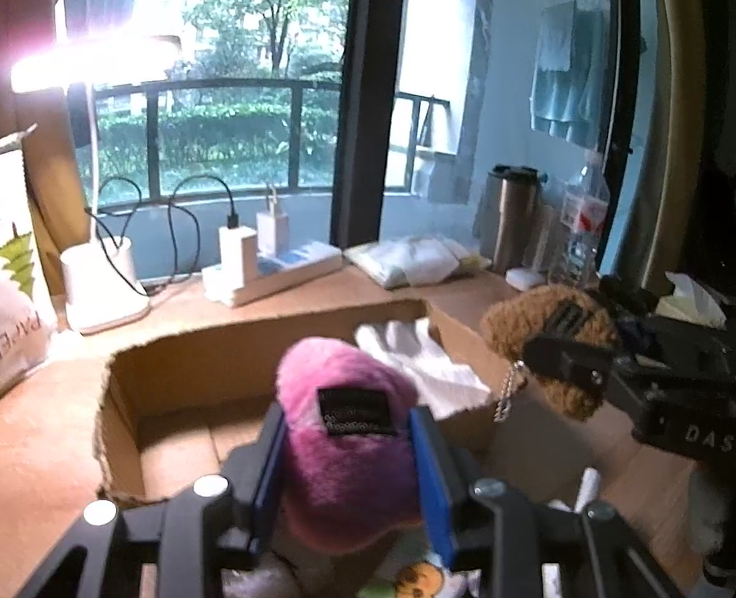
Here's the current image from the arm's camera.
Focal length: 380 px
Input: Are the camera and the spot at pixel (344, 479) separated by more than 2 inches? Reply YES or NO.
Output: YES
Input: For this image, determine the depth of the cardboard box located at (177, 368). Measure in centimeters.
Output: about 24.6 centimeters
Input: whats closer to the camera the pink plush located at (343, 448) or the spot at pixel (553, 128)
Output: the pink plush located at (343, 448)
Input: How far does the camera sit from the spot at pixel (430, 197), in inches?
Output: about 89.5 inches
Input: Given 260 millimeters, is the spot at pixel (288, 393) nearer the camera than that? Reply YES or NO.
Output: YES
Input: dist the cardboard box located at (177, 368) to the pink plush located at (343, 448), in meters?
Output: about 0.199 meters
